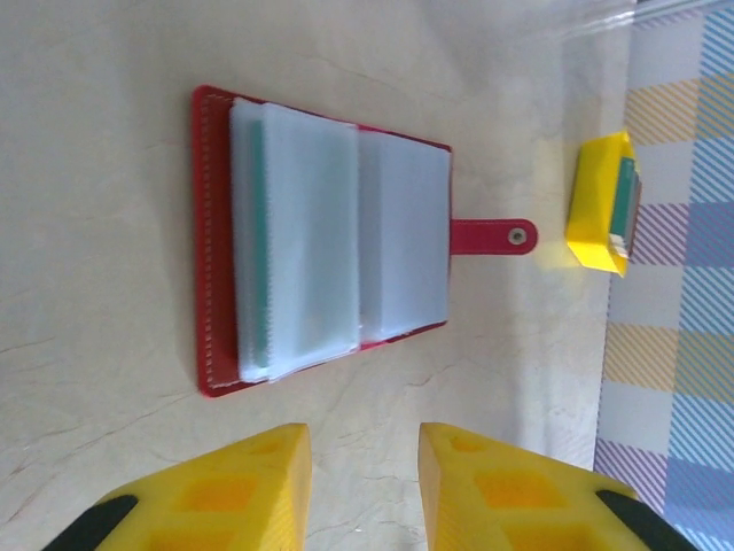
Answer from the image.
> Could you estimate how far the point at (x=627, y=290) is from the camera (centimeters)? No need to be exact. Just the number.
66
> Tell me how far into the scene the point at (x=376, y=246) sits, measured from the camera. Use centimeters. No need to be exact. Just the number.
20
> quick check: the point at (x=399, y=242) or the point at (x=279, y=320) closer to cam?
point at (x=279, y=320)
